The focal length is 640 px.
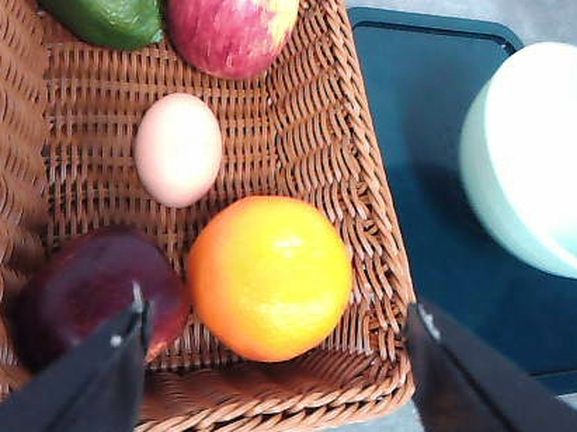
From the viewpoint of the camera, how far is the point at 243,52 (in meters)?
0.34

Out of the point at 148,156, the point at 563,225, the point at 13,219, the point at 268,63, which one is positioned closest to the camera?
the point at 13,219

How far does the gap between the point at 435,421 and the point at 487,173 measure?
0.25 metres

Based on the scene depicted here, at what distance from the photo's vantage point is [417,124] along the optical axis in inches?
17.10

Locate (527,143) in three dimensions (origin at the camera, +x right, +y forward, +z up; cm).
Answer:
(15.6, 41.6, 4.7)

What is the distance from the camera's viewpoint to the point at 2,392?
0.24m

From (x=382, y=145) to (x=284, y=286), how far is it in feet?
0.55

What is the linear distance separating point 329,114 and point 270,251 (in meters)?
0.10

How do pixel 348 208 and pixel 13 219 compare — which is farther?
pixel 348 208

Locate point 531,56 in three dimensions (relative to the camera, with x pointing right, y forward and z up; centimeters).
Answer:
(14.7, 38.3, 9.7)

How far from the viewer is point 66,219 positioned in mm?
318

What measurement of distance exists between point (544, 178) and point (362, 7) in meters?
0.17

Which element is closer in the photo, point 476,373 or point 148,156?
point 476,373

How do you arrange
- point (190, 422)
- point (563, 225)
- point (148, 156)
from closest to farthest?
point (190, 422) < point (148, 156) < point (563, 225)

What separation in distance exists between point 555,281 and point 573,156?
0.274ft

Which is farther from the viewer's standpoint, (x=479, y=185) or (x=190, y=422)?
(x=479, y=185)

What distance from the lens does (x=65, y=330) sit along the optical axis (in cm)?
25.0

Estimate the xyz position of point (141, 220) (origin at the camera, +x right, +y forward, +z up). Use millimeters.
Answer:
(-77, 332, -2)

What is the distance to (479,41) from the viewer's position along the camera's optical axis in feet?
1.59

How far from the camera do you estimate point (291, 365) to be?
1.065ft

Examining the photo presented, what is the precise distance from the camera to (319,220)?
0.989 feet

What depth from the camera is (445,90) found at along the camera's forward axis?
1.494 ft

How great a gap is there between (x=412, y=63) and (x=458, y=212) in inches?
4.49
